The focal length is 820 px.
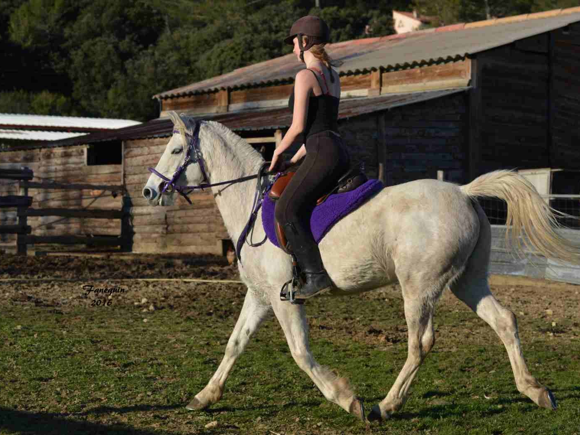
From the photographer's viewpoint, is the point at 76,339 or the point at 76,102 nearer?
the point at 76,339

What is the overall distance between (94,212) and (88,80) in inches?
1893

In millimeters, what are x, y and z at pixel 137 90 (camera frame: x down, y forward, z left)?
(-9401, 61094, 11307)

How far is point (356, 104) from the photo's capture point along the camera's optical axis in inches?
845

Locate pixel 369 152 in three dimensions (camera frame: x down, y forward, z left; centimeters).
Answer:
(-153, 1923, -187)

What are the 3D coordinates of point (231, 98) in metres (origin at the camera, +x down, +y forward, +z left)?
(-4.16, 28.80, 2.04)

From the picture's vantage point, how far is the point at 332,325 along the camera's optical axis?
10314 mm

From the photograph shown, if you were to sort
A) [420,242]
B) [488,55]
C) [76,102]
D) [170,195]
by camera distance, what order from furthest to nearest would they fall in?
[76,102], [488,55], [170,195], [420,242]

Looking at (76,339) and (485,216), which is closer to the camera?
(485,216)

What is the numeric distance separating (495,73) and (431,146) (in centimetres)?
314

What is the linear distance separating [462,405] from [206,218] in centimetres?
1577

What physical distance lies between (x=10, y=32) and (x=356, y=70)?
59.7 m

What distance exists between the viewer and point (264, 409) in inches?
247

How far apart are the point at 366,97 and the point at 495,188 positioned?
59.2 feet

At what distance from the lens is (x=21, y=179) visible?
21.3 metres

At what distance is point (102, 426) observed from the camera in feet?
18.8

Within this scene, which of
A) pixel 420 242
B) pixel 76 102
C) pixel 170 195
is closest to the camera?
pixel 420 242

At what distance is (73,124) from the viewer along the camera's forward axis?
1690 inches

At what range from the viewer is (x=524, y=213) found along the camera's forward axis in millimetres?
6157

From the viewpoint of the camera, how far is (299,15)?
66746mm

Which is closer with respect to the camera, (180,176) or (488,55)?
(180,176)

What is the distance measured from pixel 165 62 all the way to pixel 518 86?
1828 inches

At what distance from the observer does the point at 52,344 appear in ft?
28.5
